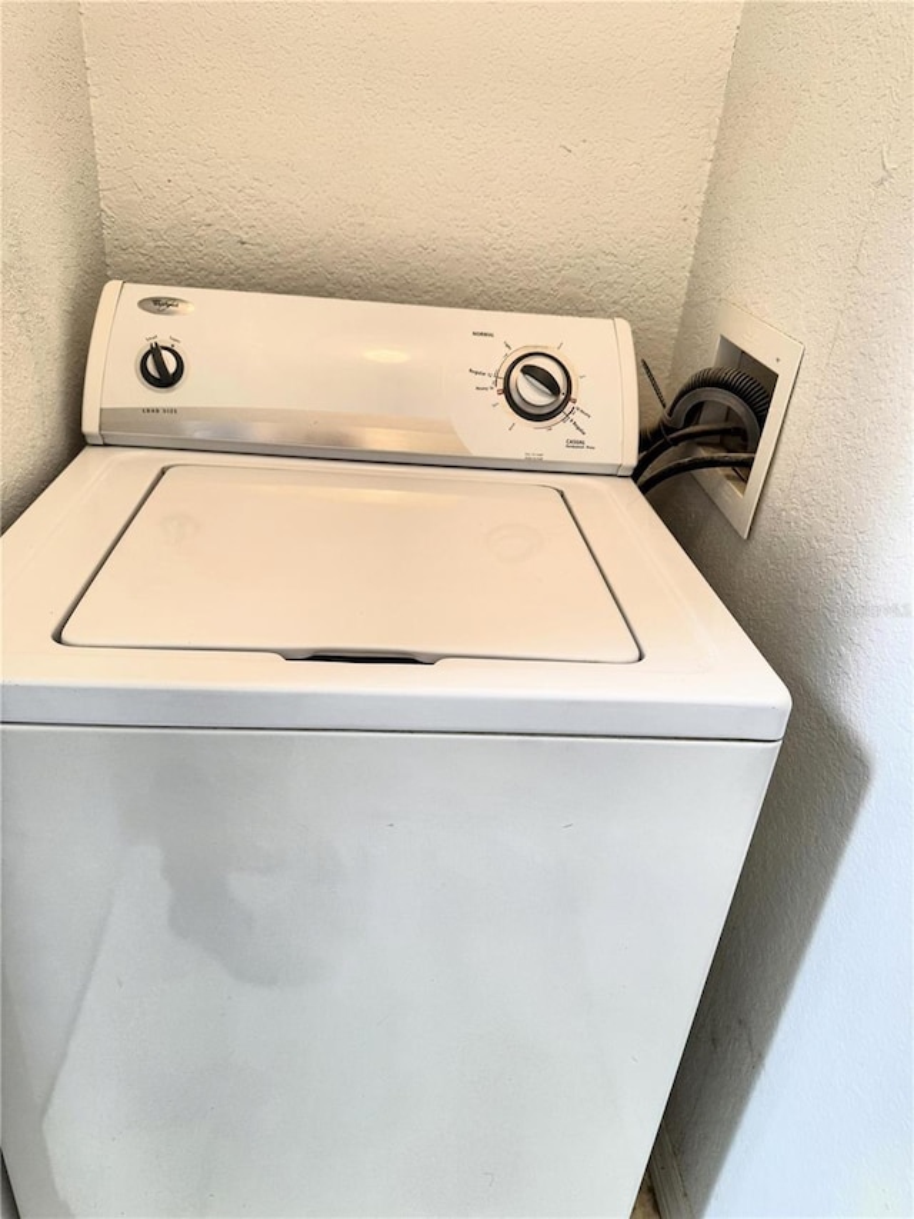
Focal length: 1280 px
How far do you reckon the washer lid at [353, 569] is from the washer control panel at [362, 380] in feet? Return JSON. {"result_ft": 1.1}
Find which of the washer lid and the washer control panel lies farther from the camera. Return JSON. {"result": "washer control panel"}
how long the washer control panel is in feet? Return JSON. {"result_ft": 2.1}
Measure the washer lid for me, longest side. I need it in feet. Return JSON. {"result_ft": 1.6}
